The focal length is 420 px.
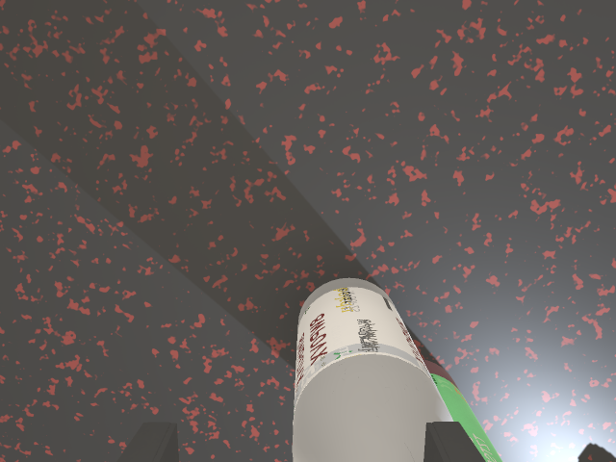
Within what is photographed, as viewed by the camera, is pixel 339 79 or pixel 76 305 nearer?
pixel 339 79

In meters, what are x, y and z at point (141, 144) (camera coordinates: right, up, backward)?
(-0.086, 0.045, -0.219)

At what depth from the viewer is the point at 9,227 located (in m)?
0.23

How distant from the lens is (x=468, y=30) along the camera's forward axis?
0.21m

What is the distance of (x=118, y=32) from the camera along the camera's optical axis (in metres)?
0.21

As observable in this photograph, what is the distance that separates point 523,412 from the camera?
0.831 feet

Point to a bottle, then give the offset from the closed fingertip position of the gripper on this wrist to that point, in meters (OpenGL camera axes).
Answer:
[359, 380], offset (0.018, 0.002, -0.037)

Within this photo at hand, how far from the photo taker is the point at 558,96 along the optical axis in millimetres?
214

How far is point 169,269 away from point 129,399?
8.6 centimetres

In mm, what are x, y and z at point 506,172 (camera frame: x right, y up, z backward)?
(104, 31, -222)

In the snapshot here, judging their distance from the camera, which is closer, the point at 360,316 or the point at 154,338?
the point at 360,316

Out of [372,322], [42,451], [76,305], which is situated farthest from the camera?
[42,451]

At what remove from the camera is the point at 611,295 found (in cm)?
23.7

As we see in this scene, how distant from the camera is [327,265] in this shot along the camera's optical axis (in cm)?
23.3

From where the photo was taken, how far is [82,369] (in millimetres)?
247

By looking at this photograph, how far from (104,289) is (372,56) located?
19.0cm

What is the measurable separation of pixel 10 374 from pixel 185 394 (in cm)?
10.2
